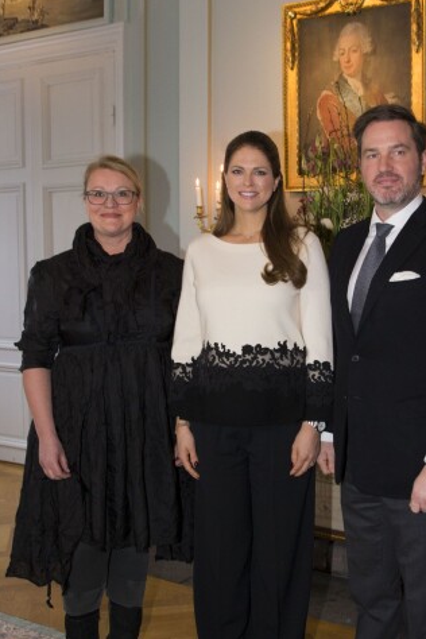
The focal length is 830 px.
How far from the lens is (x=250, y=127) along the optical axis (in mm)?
4029

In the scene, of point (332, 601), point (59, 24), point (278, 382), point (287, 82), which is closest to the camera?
point (278, 382)

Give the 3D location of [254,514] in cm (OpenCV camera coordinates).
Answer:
(11, 53, 226)

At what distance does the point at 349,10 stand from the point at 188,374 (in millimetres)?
2145

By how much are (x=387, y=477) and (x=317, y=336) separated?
41 cm

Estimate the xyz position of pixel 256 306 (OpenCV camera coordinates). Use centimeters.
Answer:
(11, -3, 215)

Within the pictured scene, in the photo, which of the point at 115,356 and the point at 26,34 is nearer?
the point at 115,356

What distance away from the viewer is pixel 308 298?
7.12 ft

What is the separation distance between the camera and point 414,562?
6.57 ft

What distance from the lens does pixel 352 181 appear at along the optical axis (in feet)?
11.7

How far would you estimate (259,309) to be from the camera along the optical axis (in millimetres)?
2154

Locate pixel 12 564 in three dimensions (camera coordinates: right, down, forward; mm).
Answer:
(-566, 696, 2396)

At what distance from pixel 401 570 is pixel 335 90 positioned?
2.34m

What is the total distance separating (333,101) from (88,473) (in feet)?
7.04

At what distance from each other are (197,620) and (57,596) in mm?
1236

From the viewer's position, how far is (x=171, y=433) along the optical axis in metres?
2.42

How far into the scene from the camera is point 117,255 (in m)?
2.42

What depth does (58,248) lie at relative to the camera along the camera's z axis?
17.9 ft

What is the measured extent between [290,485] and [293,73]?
7.42 feet

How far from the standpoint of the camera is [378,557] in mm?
2133

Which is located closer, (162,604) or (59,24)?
(162,604)

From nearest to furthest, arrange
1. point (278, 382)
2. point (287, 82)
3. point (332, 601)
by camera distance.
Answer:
point (278, 382) < point (332, 601) < point (287, 82)
